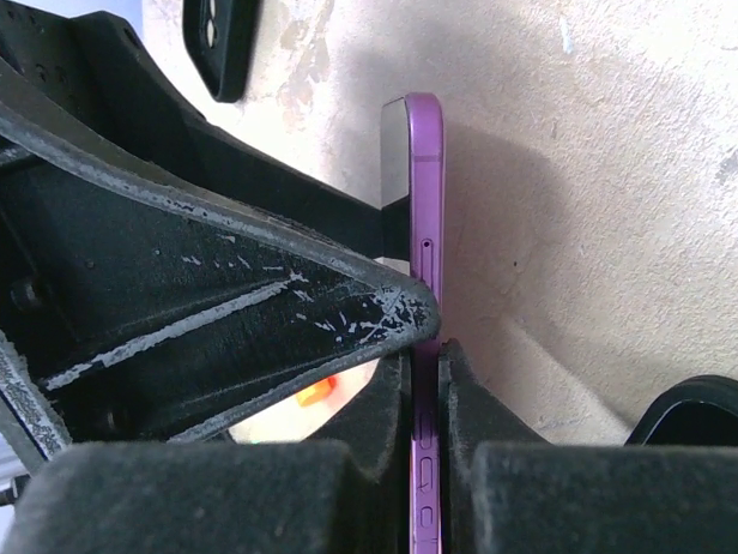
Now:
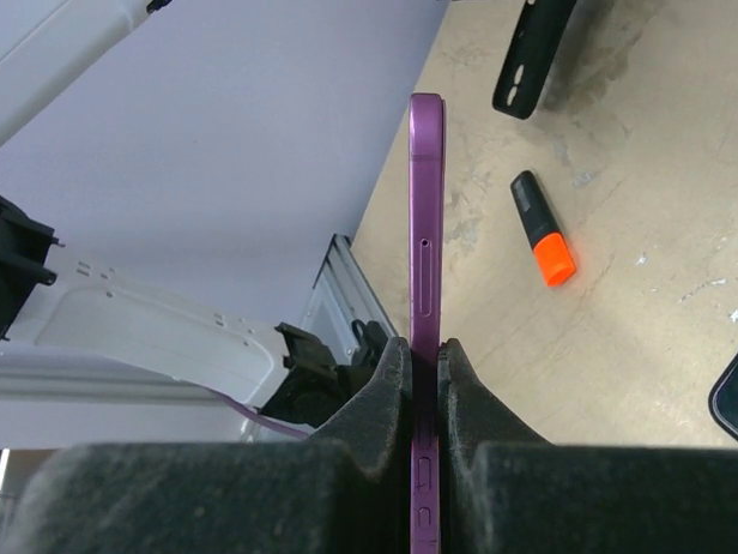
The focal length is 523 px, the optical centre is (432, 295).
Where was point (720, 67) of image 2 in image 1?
[438, 88]
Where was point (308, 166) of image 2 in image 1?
hidden
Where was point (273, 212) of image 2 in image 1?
hidden
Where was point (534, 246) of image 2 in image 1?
hidden
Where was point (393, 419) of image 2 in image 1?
on the gripper
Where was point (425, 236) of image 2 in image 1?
moved
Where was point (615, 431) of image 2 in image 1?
out of view
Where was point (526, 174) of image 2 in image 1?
hidden
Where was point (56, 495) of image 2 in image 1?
on the gripper
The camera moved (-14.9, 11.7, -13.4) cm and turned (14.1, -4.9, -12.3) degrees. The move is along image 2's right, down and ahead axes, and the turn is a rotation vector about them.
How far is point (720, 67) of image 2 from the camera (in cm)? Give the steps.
Same point in image 1: (438, 88)
Lens distortion: small
Without the rotation = (438, 88) rotated by (-14.1, 4.9, 12.3) degrees = (509, 235)
Disparity in x = 509 − 720 = -211 px
Pixels from centre = 509 − 432 = 77 px
Depth = (focal length × move right − pixels from centre × move ahead) / disparity = (523 × (-14.9) − 77 × (-13.4)) / (-211) = (-7792.7 − (-1031.8)) / (-211) = -6760.9 / (-211) = 32.0 cm
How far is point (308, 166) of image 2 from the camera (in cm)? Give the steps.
Same point in image 1: hidden, so can't triangulate
Depth ≈ 68.0 cm
